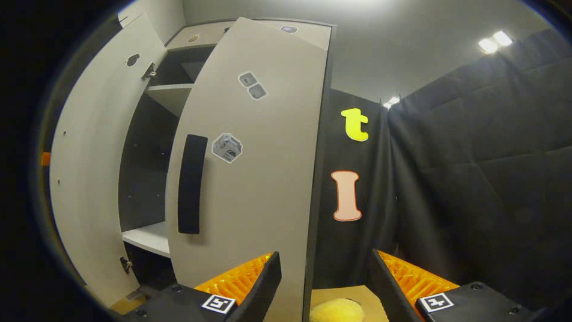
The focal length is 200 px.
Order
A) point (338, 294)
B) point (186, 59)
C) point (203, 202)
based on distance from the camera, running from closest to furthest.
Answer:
point (203, 202) → point (186, 59) → point (338, 294)

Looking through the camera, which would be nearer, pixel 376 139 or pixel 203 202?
pixel 203 202

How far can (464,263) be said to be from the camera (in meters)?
0.39

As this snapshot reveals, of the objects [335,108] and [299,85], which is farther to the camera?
[335,108]

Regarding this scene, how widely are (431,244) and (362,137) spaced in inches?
29.39

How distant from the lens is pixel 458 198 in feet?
1.70

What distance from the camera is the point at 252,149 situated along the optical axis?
0.30 m

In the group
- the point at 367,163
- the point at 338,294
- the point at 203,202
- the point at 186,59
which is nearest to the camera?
the point at 203,202

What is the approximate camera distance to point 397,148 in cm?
95.9

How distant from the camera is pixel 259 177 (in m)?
0.30

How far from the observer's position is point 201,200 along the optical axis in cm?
25.8

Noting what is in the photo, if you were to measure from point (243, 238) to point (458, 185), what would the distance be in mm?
798

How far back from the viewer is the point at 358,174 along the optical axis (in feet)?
3.07

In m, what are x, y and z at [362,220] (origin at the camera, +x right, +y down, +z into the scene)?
(0.380, 0.346, 0.870)

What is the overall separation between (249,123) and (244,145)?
4.0 cm

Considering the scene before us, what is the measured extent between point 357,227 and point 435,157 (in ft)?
1.82

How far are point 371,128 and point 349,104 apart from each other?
0.22 m

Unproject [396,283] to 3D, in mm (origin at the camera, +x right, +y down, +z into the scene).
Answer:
(59, 80, 74)

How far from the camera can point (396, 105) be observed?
1014 mm

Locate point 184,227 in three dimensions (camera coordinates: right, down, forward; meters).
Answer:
(-0.136, 0.092, 0.210)

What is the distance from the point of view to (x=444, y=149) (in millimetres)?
633

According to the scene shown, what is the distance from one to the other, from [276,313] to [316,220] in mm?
241

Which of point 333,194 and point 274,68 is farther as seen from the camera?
point 333,194
